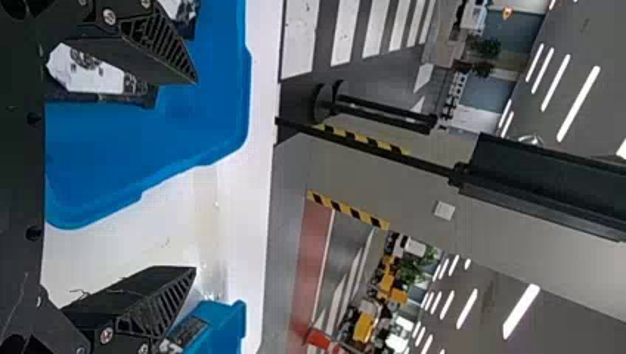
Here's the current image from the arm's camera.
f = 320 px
Query: Between the spot at [281, 154] and the packet at [89, 71], what's the distance?
Result: 206 centimetres
Query: Which is the more distant of the spot at [112, 155] and the spot at [276, 205]?
Result: the spot at [276, 205]
Query: Depth to the packet at [89, 71], please.
Result: 25 centimetres
Query: Along the viewing direction, how far away is the spot at [418, 270]?
Result: 1002 centimetres
Query: What's the depth of the spot at [381, 325] in this frame?
Result: 911 centimetres
Query: Estimate how far from the lens the spot at [247, 102] is.
Result: 40 centimetres
Query: The spot at [281, 154]: how much farther than the spot at [225, 205]?
Result: 175 centimetres
Query: What's the 3D distance the spot at [418, 270] to the spot at [381, 325]?
Result: 209 centimetres
